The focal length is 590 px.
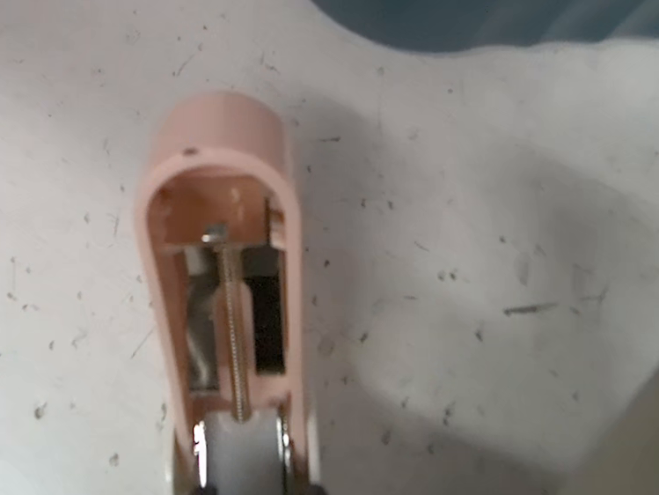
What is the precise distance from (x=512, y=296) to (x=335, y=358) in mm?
42

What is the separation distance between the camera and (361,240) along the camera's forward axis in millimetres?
140

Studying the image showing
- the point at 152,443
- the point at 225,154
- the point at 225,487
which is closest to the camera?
the point at 225,154

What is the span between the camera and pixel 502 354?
0.137 metres

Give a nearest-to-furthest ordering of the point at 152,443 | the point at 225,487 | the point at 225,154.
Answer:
1. the point at 225,154
2. the point at 225,487
3. the point at 152,443

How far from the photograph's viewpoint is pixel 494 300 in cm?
14.0

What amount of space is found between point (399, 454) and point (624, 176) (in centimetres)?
8.0

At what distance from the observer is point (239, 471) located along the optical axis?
0.334 feet

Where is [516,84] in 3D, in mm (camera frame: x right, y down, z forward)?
(46, -38, 151)

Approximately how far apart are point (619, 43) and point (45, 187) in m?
0.148

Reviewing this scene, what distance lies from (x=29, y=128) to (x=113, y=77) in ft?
0.079

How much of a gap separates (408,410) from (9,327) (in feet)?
0.296

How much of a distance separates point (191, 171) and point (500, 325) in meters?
0.089

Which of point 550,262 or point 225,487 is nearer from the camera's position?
point 225,487

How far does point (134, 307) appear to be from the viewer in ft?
0.436

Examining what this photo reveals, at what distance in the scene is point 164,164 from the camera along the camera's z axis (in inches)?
2.73

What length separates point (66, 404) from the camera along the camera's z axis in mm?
128

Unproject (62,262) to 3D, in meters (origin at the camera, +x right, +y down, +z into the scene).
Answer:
(-0.063, 0.003, 0.133)

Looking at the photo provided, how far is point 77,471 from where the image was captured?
125 millimetres

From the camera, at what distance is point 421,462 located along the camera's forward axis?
131 mm

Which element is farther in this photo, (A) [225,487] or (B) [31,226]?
(B) [31,226]

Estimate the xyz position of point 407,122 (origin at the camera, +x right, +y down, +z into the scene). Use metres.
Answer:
(0.018, -0.029, 0.147)
